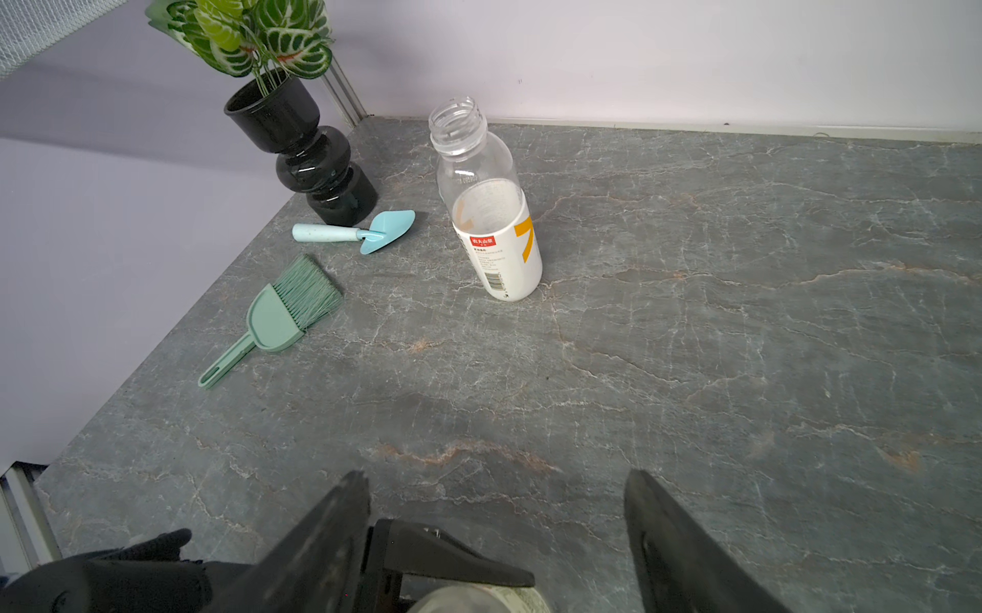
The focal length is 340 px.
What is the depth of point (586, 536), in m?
0.246
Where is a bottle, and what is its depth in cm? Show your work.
Pixel: (482, 194)
Edges: (451, 99), (516, 300)
Size in pixels = √((516 - 451)² + (300 - 99)²) = 211 px
Actual size ≈ 17.8 cm
Distance = focal length · actual size / size in pixels = 340 · 17.8 / 211 = 28.7 cm
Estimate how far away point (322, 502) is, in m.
0.079
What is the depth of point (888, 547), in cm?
20.3
